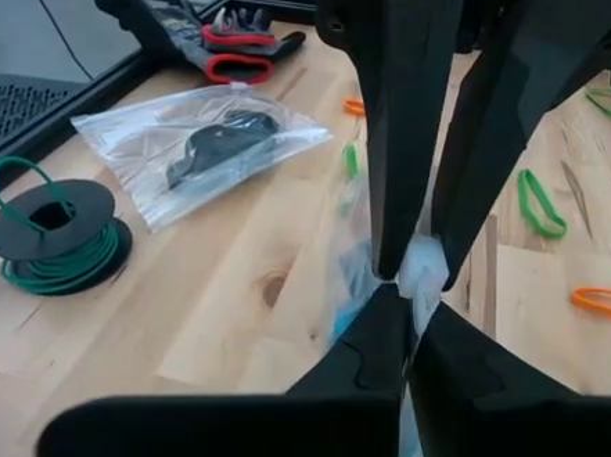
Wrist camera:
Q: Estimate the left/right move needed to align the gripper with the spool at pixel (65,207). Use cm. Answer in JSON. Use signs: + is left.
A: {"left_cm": 19.3}
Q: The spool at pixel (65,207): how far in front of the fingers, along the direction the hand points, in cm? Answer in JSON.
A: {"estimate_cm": 16.1}
